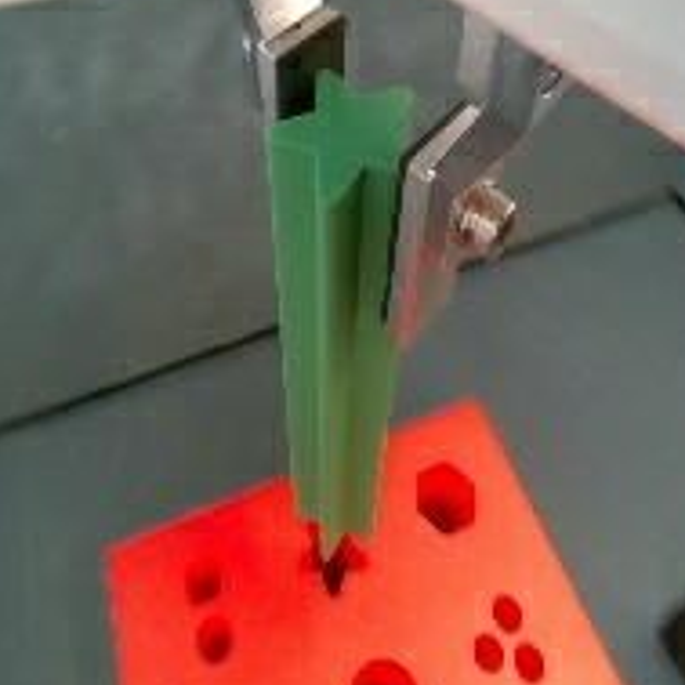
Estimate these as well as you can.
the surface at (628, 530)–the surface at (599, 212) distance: 25.1 centimetres
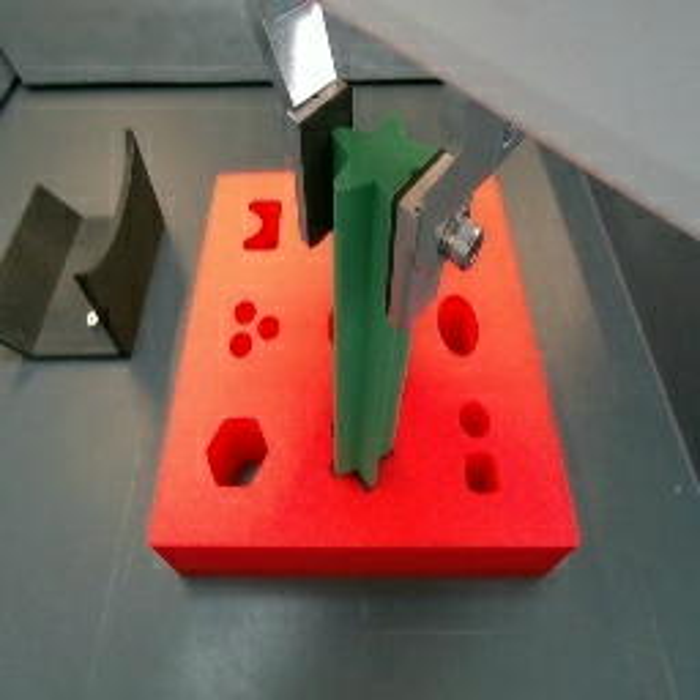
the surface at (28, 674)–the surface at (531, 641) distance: 29.2 centimetres
